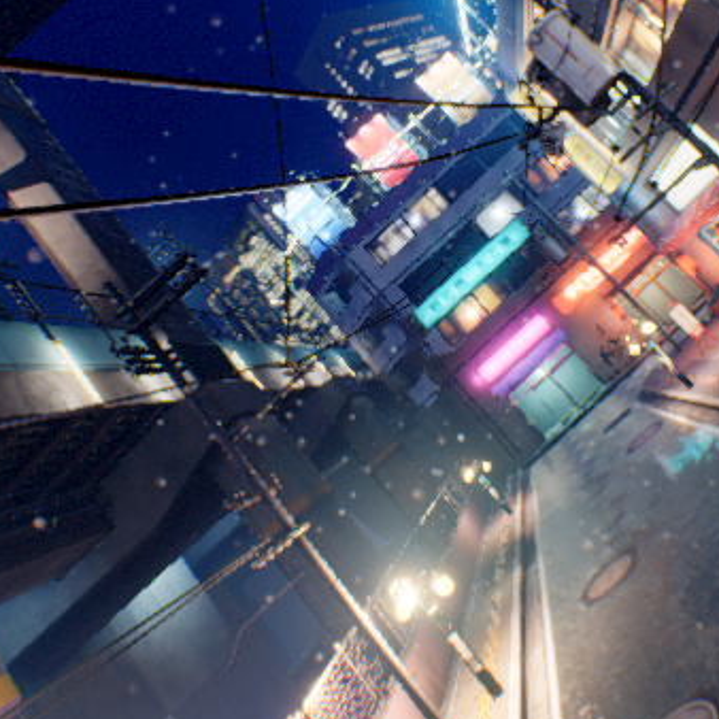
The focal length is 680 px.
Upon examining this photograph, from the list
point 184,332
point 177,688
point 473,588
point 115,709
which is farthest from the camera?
point 177,688

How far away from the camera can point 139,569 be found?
22068 mm

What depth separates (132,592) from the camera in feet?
73.4

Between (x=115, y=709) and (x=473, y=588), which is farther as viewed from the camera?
(x=115, y=709)

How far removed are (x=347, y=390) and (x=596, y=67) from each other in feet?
80.0

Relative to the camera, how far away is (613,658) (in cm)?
1033

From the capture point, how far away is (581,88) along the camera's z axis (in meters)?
10.7

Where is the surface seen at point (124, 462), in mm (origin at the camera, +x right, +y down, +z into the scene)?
(-6422, 2617, 20611)

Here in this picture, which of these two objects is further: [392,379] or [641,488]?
[392,379]

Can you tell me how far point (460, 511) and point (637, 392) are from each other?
858 cm

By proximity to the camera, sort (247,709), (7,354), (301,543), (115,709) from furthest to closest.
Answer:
(247,709)
(115,709)
(7,354)
(301,543)

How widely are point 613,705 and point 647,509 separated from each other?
589 cm

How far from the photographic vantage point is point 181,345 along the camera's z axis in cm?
2111

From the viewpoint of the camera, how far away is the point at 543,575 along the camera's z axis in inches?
658

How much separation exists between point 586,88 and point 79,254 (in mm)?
16766

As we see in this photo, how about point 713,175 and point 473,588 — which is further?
point 473,588

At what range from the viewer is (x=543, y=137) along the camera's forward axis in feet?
37.1

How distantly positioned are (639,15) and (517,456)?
25.7 meters

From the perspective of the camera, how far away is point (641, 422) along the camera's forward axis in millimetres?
21818

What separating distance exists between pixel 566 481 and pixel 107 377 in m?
14.9

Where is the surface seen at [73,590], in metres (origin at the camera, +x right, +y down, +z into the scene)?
(-7.63, 5.97, 20.90)

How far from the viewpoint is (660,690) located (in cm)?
864

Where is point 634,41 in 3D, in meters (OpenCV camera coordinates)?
(7.60, -8.73, 16.84)
